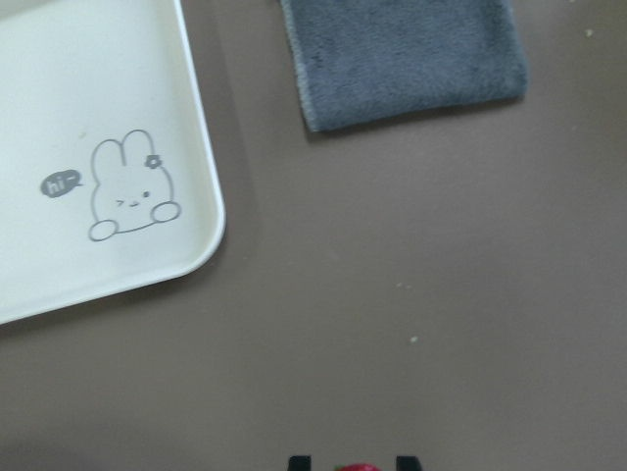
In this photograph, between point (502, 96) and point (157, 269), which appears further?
point (157, 269)

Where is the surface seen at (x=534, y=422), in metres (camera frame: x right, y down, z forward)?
(0.107, 0.092, 0.220)

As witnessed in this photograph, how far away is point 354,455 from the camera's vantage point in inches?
9.11

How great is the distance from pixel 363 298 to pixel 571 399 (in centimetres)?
11.1

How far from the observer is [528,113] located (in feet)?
0.808

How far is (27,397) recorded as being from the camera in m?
0.267

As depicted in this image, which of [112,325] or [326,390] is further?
[112,325]

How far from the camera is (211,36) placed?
0.939 ft

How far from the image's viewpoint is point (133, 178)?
277 millimetres

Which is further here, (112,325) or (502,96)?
(112,325)

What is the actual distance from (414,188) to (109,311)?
0.191 m

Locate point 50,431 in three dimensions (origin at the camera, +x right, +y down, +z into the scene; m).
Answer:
(-0.153, 0.114, 0.261)

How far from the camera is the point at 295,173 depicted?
0.859 feet

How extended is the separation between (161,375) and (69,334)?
64mm

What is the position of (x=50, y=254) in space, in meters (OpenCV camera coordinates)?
(-0.162, 0.013, 0.278)

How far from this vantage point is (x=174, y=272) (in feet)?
0.831

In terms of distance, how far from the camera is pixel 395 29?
25.7 centimetres

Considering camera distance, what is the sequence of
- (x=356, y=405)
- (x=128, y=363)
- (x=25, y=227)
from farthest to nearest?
(x=25, y=227) > (x=128, y=363) > (x=356, y=405)

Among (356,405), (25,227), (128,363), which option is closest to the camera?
(356,405)

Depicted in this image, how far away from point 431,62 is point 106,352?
0.247 meters

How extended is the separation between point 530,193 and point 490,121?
45mm

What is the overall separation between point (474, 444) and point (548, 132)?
0.166 metres

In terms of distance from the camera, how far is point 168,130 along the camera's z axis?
0.912 feet
